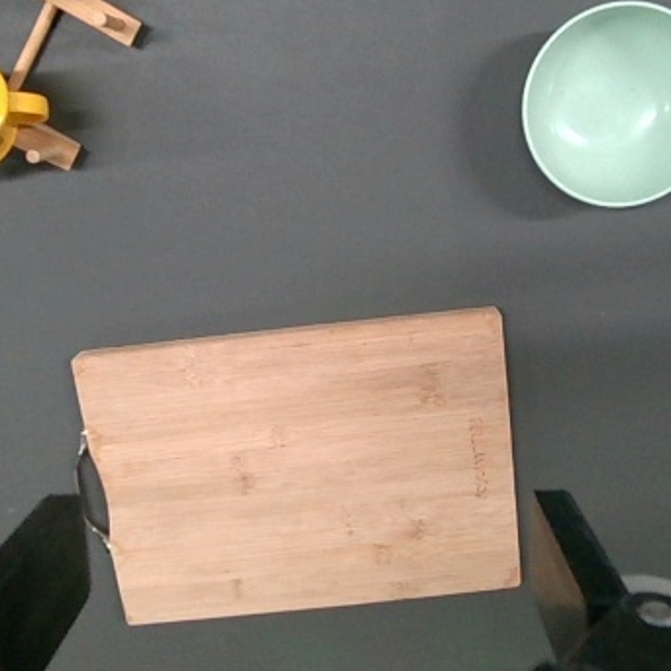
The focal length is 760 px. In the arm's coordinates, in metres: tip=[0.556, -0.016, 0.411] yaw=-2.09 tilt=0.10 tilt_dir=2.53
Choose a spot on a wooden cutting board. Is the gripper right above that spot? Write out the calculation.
Wooden cutting board: at (303, 465)
Going straight down, the gripper lands at: (350, 235)
Gap right in the image ≈ -0.041 m
Gap up in the image ≈ -0.182 m
Image right, in the arm's axes = (cos(yaw), sin(yaw)) = (cos(-2.09), sin(-2.09)) = (-0.496, -0.868)
Image up, in the arm's axes = (-sin(yaw), cos(yaw)) = (0.868, -0.496)
Move = gap right × image right + gap up × image up = -0.041 × (-0.496, -0.868) + (-0.182) × (0.868, -0.496) = (-0.138, 0.126) m
Target = tip + move = (0.556, -0.016) + (-0.138, 0.126) = (0.418, 0.110) m
Distance to move = √((-0.138)² + 0.126²) = 0.187 m
Lined up (within 0.02 m)? 0.187 ≥ 0.02, so no
